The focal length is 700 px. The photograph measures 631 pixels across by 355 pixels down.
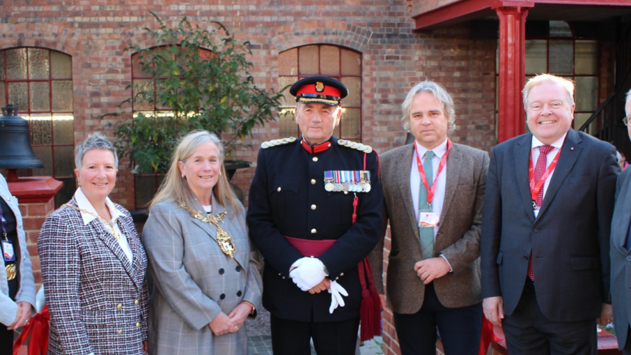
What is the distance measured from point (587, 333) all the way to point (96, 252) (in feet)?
7.30

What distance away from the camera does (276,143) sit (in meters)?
3.67

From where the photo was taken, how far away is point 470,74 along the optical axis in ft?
34.9

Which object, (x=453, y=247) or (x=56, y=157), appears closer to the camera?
(x=453, y=247)

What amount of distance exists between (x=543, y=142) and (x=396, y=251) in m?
0.94

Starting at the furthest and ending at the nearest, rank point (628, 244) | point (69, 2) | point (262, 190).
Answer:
point (69, 2) > point (262, 190) > point (628, 244)

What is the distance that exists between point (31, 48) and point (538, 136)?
28.6 ft

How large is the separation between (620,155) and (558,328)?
19.5 feet

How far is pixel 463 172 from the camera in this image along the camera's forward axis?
356 centimetres

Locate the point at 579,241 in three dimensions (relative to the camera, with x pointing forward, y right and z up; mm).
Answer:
(3119, 1189, -288)

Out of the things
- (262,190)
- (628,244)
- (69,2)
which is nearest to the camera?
(628,244)

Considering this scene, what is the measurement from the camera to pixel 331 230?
3.46 meters

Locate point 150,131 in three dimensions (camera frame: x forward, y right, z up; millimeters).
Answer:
(8571, -2025, 563)

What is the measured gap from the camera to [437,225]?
11.5 feet

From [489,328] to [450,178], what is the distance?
0.79 meters

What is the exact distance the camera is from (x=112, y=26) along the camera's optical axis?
9.97m

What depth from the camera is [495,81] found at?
10755 millimetres

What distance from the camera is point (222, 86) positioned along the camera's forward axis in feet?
28.5

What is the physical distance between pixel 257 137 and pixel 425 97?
701 cm

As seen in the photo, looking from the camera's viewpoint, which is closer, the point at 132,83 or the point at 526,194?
the point at 526,194

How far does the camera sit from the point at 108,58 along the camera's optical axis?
1001cm

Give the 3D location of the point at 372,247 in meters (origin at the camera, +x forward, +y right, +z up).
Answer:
(3.42, 0.28, -0.34)
